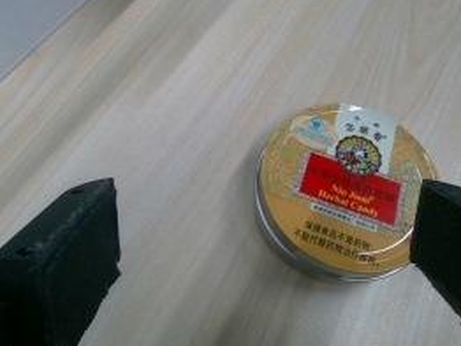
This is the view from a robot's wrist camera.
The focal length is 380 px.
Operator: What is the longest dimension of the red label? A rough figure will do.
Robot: 36 millimeters
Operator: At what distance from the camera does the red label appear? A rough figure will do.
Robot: 140 millimeters
